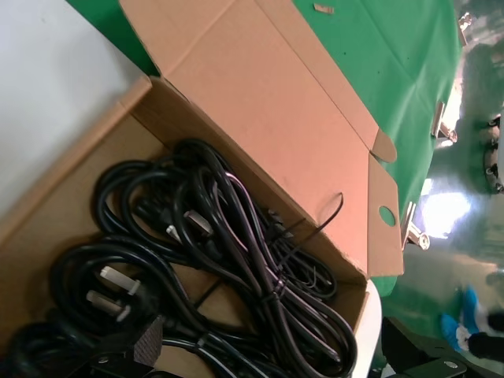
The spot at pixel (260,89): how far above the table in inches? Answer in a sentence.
Its height is 1.3 inches.

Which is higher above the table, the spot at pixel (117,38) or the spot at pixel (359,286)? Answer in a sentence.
It's the spot at pixel (359,286).

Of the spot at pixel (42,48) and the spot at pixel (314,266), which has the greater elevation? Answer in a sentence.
The spot at pixel (314,266) is higher.

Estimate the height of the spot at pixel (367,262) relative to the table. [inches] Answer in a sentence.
Its height is 2.1 inches.

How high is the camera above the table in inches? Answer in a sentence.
The camera is at 8.5 inches.

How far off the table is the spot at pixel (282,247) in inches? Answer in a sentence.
Its height is 1.4 inches.

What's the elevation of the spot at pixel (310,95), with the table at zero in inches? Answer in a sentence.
It's 0.8 inches up.

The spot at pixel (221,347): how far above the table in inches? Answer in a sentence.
Its height is 1.1 inches.

